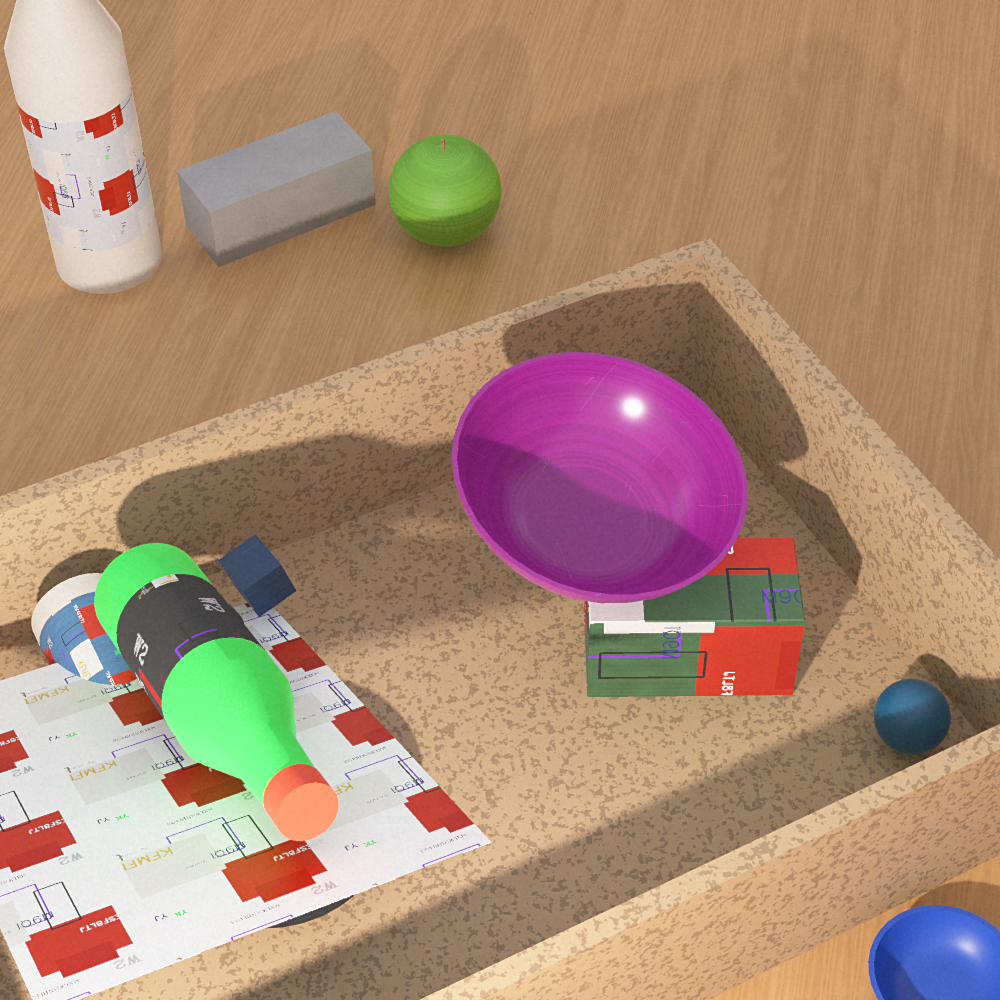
Q: please estimate depth for the box located at x=705, y=631
A: ~1.10 m
Q: Taking depth into account, what's the distance between the bottle located at x=212, y=682 and the block located at x=257, y=575?
A: ~0.17 m
Q: Find the distance between the bottle located at x=212, y=682 and the camera.
A: ~0.94 m
Q: Find out if pixel x=241, y=224 is farther than 2 m from the camera
Reply YES or NO.
A: NO
Q: Let me check the distance from the bowl located at x=599, y=477 to the box located at x=705, y=631.
A: ~0.11 m
Q: Depth reading at the bowl located at x=599, y=477?
A: ~1.15 m
